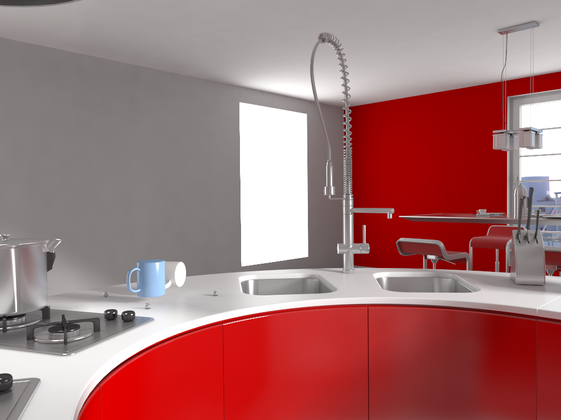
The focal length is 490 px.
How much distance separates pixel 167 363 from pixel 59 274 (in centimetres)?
393

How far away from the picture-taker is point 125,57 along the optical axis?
15.9 feet

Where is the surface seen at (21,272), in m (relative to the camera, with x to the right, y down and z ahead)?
(-0.60, 0.14, 1.12)

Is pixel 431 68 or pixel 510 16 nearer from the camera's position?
pixel 510 16

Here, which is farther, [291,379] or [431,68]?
[431,68]

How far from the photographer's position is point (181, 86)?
555 cm

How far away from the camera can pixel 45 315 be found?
3.97ft

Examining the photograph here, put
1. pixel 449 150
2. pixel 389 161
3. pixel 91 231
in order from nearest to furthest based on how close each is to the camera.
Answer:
pixel 91 231 < pixel 449 150 < pixel 389 161

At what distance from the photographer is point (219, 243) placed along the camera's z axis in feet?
19.6

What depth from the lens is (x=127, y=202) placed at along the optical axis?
5.09m

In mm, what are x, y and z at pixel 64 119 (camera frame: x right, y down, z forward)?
(-2049, -862, 4618)

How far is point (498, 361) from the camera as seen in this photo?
136 centimetres

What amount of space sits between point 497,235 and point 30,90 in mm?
4837

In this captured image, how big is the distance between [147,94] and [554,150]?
15.6ft

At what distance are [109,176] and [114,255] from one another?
80 cm

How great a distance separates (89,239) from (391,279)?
3.69 metres

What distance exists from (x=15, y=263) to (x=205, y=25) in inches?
130

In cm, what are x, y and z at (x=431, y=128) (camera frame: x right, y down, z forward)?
(209, -113, 672)

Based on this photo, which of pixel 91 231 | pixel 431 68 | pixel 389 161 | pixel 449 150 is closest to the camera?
pixel 91 231

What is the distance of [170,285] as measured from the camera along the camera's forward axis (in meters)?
1.53

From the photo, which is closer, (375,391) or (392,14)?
(375,391)

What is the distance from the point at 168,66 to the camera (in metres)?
5.23

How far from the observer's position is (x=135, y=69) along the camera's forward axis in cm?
513
